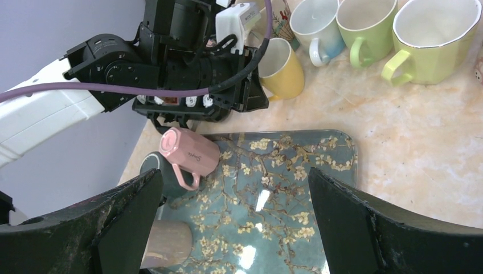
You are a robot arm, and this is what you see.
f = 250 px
### On a slide of this picture viewed from its reverse side, which way from the yellow mug at <281, 71> is the pink mug at <188, 150>, left or right?
right

### Numbering the items starting from the image's left edge, which gets number 1, the yellow mug at <281, 71> or the pink mug at <188, 150>?
the pink mug

